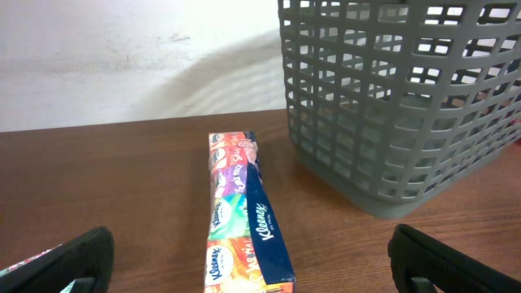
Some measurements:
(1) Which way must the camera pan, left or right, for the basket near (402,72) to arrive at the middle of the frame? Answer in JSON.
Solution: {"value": "right"}
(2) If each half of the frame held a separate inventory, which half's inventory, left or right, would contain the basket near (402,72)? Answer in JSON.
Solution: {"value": "right"}
